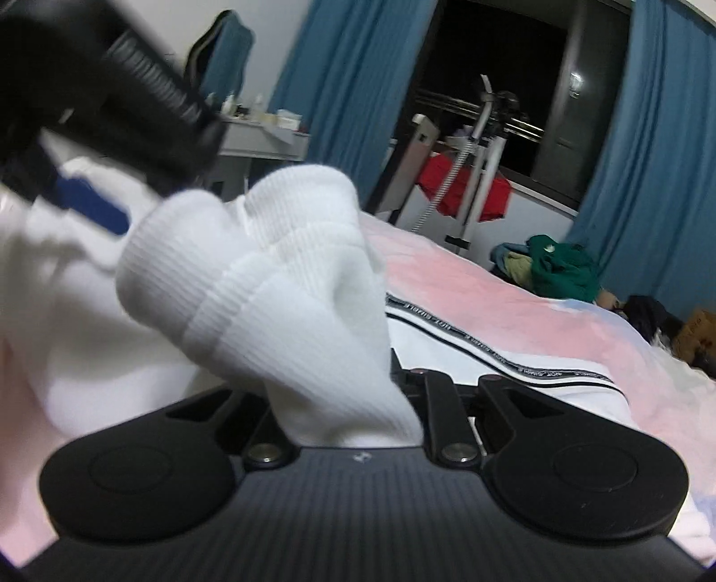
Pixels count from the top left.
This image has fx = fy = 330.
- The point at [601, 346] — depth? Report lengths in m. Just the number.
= 0.40
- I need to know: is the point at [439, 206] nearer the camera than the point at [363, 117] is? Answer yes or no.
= yes
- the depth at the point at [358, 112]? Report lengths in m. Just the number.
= 1.75
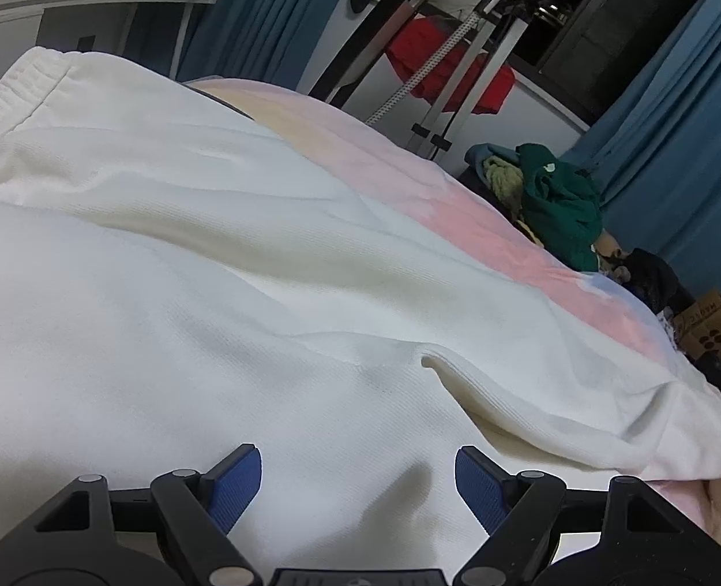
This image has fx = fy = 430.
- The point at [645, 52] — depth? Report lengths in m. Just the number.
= 1.33
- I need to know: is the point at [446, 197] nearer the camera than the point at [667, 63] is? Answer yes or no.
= yes
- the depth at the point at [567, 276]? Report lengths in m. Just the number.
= 0.57
